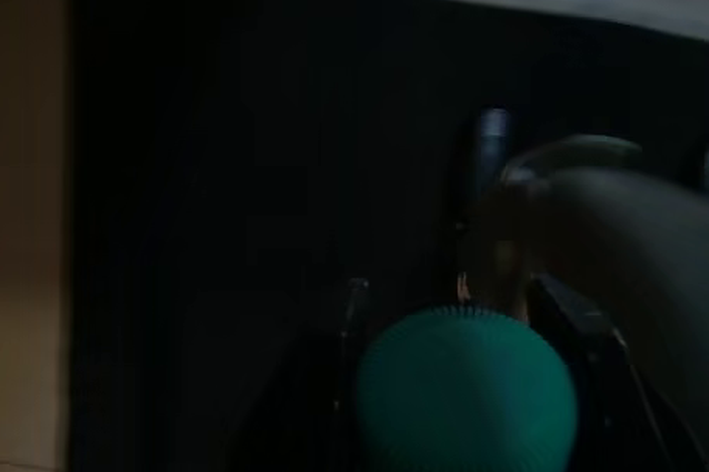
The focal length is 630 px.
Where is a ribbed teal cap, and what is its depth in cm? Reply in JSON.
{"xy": [466, 396], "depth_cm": 7.1}
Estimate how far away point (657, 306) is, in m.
0.143
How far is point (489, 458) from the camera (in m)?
0.067
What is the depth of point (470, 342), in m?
0.077
